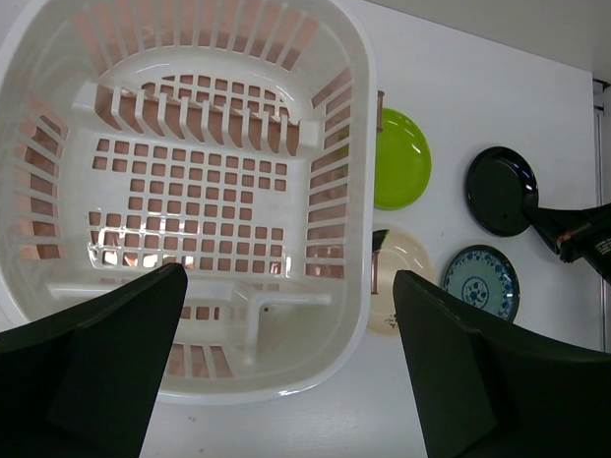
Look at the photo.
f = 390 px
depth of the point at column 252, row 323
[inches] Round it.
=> 15
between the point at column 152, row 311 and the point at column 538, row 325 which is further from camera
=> point at column 538, row 325
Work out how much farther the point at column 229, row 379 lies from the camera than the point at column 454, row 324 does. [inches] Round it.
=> 10
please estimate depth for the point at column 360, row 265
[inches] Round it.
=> 15
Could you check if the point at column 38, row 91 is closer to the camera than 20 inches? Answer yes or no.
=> Yes
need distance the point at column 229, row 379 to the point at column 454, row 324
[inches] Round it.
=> 12
